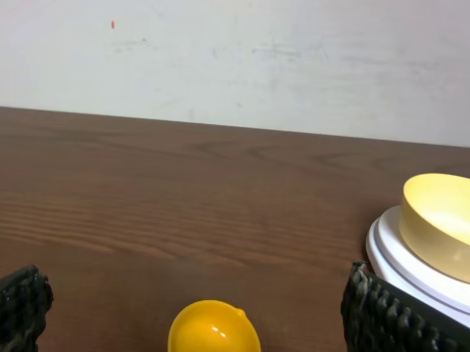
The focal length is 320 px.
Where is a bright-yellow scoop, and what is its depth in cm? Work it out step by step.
Position in the image: (213, 329)
Opposite edges: (171, 326), (253, 326)
Apparent span = 253 - 171 = 82 px
True span ≈ 5.9 cm
Depth = focal length * true span / apparent span = 320 * 5.9 / 82 = 23.0 cm
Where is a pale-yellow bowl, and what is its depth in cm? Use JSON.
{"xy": [458, 227], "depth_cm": 31.2}
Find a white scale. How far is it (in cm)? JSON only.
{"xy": [432, 285], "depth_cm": 26.8}
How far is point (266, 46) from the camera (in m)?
0.537
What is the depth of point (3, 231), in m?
0.339
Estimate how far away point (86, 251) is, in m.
0.322
